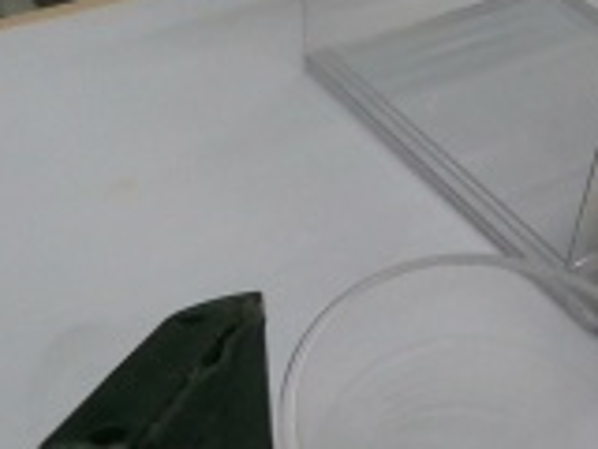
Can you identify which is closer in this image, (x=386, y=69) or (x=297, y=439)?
(x=297, y=439)

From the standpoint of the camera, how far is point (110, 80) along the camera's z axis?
1.209 feet

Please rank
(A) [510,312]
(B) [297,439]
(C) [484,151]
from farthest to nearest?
(C) [484,151] → (A) [510,312] → (B) [297,439]

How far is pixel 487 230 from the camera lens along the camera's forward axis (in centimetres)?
29.0

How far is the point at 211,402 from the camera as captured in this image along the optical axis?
83 millimetres

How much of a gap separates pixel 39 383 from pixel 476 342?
145mm

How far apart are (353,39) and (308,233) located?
8.3 centimetres

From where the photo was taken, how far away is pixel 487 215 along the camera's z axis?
0.952 feet

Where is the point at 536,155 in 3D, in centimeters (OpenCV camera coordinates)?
(7.5, -2.2, 25.3)

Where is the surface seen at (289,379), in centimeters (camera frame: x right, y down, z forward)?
(-0.1, 2.6, 13.6)

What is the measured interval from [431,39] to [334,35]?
2.61 inches

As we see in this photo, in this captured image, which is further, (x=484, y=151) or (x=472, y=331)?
(x=484, y=151)

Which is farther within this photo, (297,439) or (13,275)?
(13,275)

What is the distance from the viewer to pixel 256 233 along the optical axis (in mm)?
298

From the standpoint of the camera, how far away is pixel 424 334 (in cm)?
16.2

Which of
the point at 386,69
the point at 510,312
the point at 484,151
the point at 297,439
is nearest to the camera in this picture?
the point at 297,439

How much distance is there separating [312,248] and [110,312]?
0.229ft

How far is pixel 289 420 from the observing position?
0.13 m

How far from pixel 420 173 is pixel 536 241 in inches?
2.49

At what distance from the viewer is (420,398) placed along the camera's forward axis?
0.17 metres

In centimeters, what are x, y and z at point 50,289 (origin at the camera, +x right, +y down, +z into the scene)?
(-7.9, 2.2, 28.1)

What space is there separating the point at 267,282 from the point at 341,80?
0.11 meters

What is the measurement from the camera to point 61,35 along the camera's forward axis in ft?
1.29
